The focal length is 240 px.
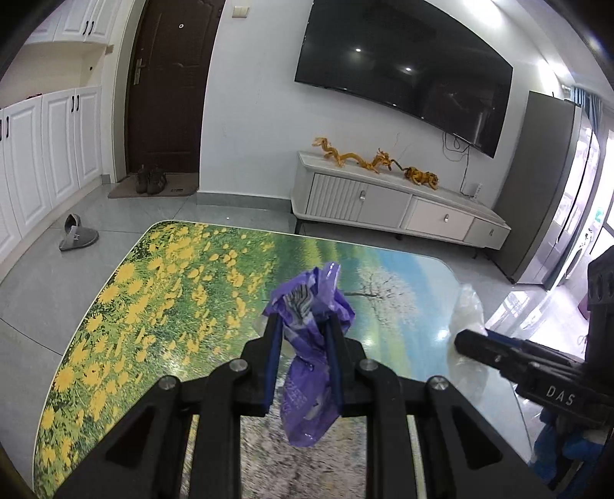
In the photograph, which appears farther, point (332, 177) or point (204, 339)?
point (332, 177)

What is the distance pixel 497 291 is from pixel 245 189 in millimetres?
1903

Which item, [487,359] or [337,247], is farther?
[337,247]

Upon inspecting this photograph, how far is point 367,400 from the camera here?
0.211ft

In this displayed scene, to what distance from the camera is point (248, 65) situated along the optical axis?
36.70 inches

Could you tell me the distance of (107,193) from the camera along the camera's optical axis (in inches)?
53.04

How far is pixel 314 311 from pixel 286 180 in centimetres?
137.8

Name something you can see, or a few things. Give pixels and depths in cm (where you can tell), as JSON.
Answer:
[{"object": "crumpled purple plastic wrapper", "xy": [311, 307], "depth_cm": 11.3}, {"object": "television", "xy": [402, 65]}, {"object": "white TV cabinet", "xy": [392, 204], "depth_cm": 122.1}, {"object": "bag", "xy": [467, 307], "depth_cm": 14.8}, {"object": "table", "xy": [161, 292], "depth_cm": 25.2}, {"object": "grey slipper", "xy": [76, 237]}]

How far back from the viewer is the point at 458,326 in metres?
0.15

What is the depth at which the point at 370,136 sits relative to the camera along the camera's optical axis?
4.077ft

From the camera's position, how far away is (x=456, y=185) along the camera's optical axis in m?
1.48

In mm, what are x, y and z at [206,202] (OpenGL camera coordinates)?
(-635, 367, -1410)

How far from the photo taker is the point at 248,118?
112.9 cm

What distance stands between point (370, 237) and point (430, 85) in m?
1.08

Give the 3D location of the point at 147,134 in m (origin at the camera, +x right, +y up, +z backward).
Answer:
(-1.395, 1.110, -1.533)

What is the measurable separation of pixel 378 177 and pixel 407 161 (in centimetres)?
40.1

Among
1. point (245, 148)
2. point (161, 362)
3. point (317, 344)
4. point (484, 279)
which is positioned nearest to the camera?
point (317, 344)

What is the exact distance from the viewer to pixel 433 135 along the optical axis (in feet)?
4.07
